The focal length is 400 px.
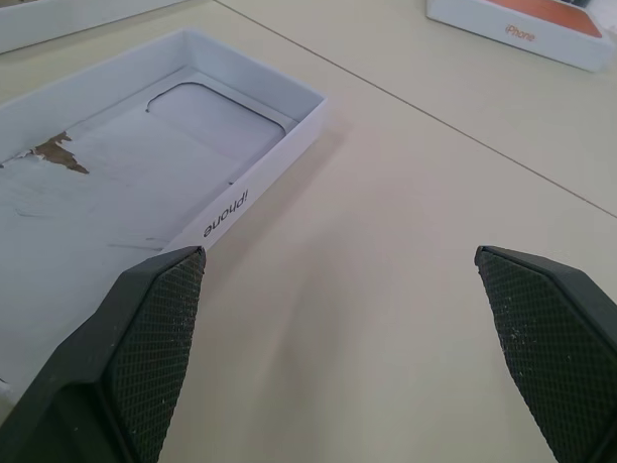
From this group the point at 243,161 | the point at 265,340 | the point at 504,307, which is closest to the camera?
the point at 504,307

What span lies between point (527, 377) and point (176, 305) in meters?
0.072

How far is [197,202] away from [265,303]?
0.061m

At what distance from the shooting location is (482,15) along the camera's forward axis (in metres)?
0.384

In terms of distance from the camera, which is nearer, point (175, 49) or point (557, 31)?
point (175, 49)

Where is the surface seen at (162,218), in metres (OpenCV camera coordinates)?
(-0.064, -0.006, 0.175)

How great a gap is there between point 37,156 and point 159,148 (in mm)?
54

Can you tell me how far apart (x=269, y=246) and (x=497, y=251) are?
105mm

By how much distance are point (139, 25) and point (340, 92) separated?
150 millimetres

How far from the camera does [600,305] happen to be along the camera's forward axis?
6.6 centimetres

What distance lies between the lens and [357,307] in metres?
0.166

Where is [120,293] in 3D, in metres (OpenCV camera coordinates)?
(-0.033, 0.011, 0.069)

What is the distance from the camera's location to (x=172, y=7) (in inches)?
12.13

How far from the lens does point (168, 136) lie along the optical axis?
211 mm

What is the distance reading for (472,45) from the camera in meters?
0.387

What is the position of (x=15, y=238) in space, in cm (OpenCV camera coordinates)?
(-11.3, 0.3, 15.2)

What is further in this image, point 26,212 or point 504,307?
point 26,212

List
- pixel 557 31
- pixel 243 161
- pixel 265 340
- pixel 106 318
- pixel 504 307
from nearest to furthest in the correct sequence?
pixel 106 318, pixel 504 307, pixel 265 340, pixel 243 161, pixel 557 31

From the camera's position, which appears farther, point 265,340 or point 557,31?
point 557,31

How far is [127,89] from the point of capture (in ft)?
0.716

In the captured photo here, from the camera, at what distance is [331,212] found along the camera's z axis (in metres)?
0.202

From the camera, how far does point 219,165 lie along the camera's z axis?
205 millimetres

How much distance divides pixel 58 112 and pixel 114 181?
46 millimetres
